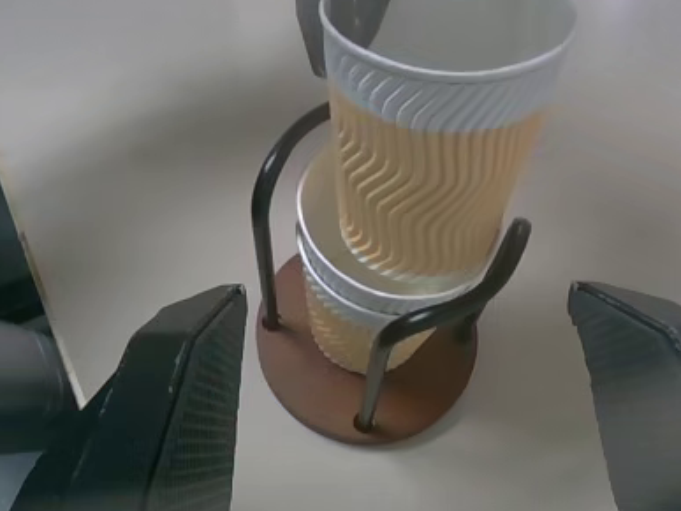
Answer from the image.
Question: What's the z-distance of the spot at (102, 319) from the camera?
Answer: Approximately 33.2 centimeters

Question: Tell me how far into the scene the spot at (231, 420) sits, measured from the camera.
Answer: Approximately 9.3 centimeters

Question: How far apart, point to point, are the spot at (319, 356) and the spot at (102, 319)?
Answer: Approximately 10.5 centimeters

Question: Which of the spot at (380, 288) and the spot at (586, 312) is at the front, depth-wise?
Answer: The spot at (586, 312)

